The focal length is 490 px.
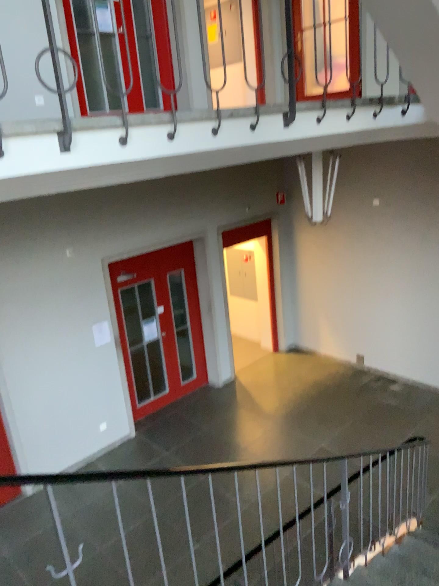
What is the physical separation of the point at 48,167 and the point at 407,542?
3.84 meters

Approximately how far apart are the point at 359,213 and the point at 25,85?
366 cm

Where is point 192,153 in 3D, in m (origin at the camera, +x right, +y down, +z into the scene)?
(-0.14, -0.70, 2.56)

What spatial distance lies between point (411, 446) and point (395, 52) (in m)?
3.03

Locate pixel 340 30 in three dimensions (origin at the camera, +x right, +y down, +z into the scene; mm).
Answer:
(770, -1617, 3088)

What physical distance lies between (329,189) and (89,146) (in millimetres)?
3094

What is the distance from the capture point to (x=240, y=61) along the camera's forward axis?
2621mm

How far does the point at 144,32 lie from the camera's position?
2219 mm

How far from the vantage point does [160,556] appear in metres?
2.64

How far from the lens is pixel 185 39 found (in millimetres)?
2363

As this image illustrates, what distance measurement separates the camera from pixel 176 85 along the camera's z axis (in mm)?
2408

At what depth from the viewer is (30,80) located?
6.36 ft

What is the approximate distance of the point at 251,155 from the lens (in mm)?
2945

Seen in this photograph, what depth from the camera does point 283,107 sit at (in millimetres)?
2947

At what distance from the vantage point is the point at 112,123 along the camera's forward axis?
2.27m

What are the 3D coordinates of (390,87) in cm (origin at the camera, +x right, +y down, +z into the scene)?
(123, -142, 350)

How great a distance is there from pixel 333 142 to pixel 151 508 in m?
2.58
